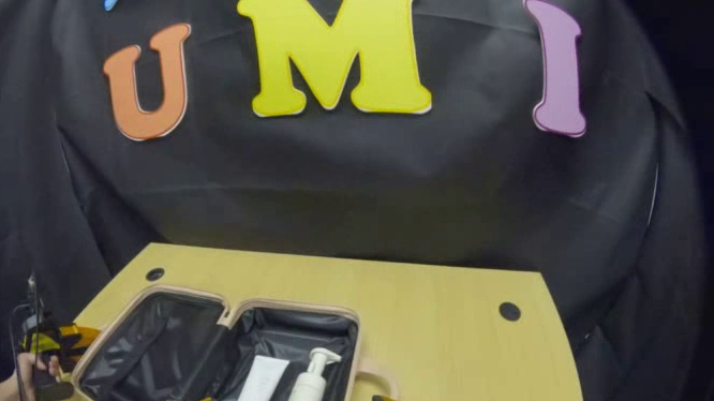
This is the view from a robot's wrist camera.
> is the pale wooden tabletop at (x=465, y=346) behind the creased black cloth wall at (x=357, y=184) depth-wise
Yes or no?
No
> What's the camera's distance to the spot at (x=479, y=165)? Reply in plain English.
The camera is 694mm from the spot at (x=479, y=165).
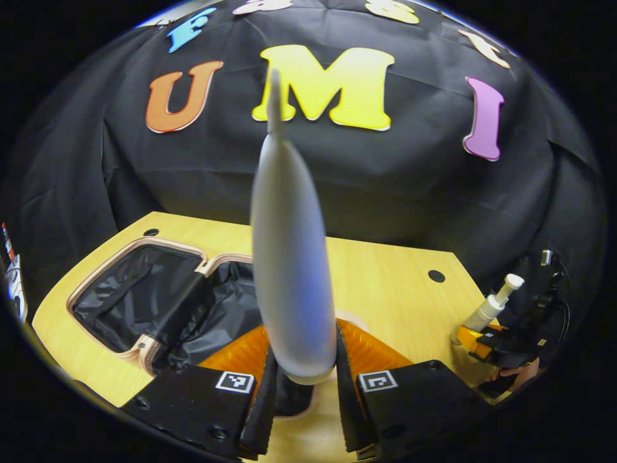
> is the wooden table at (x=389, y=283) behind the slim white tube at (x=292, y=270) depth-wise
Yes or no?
Yes
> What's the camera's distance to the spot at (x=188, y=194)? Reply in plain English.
The camera is 556mm from the spot at (x=188, y=194).
